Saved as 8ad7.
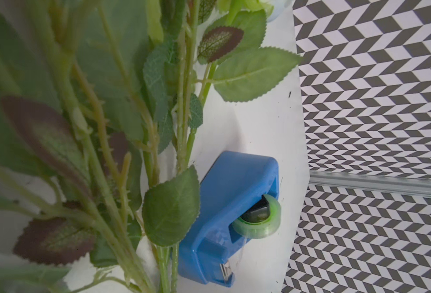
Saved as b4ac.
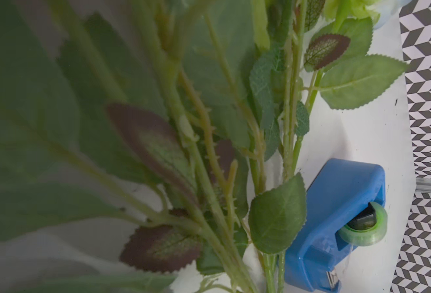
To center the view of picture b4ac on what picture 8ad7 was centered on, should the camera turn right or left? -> right
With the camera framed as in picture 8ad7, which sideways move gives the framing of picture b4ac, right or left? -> left
